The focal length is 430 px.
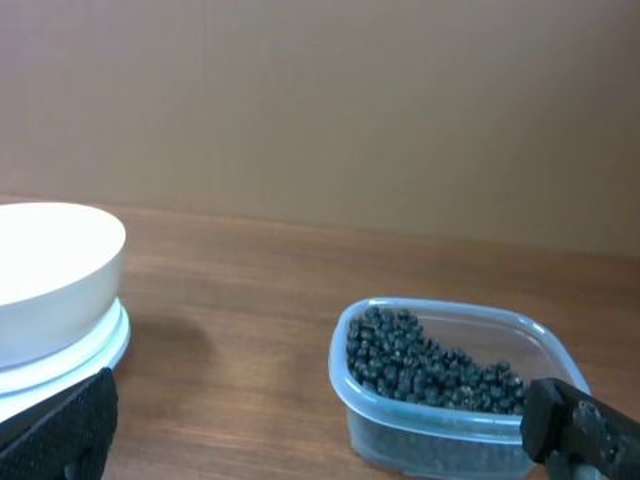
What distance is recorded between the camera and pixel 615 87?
52.1 cm

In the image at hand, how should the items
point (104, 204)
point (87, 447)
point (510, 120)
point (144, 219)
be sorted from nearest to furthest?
point (87, 447) → point (510, 120) → point (144, 219) → point (104, 204)

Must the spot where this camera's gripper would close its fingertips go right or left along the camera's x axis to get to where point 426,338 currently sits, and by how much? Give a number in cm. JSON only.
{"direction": "right", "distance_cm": 8.2}

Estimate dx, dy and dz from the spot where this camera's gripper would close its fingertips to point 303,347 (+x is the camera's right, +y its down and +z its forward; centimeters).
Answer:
(-1.7, 6.3, 30.0)

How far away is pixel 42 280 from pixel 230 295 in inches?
6.69

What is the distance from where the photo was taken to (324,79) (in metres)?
0.55

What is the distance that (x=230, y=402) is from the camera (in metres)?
0.33

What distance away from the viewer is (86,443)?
84 mm

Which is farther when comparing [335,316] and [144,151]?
[144,151]

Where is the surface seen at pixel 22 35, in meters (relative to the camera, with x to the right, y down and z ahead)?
(-0.390, -0.268, 0.567)

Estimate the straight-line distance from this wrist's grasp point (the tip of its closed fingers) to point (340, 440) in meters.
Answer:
0.24

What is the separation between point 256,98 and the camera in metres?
0.57

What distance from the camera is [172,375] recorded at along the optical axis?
35.2 cm

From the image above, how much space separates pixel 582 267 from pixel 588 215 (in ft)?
0.25

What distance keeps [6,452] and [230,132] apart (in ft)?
1.86

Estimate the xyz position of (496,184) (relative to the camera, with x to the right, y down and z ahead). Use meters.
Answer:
(0.243, -0.076, 0.590)

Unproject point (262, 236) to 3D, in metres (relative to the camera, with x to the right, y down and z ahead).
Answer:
(-0.079, -0.005, 0.594)

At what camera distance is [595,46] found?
0.50 meters

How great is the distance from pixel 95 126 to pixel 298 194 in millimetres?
301

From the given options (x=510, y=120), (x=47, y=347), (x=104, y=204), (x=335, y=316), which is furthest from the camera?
(x=104, y=204)

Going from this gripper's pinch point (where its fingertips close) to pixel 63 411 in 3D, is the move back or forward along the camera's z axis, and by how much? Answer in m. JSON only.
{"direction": "back", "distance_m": 0.018}

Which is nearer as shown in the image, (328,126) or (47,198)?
(328,126)

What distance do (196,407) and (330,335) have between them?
138mm

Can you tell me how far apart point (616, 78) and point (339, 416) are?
51.7 centimetres

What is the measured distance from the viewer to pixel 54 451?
75 millimetres

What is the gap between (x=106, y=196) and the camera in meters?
0.66

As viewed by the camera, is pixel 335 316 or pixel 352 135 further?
pixel 352 135
